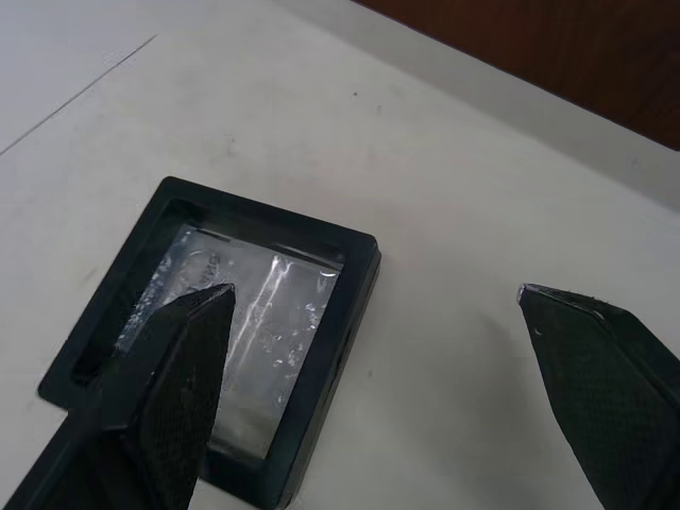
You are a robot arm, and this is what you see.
the point at (559, 391) depth (from camera):
8 cm
more distant of the point at (285, 289) / the point at (593, 385):
the point at (285, 289)
the point at (73, 344) depth from viewpoint:
11 cm
range to the point at (224, 235):
13 cm
distance the point at (285, 289) to the point at (73, 344):
6 cm
depth reading for the point at (374, 457):
10 cm
the point at (339, 272) z distance from camera:
11 cm
3D distance between the point at (339, 272) and the point at (374, 457):
5 cm
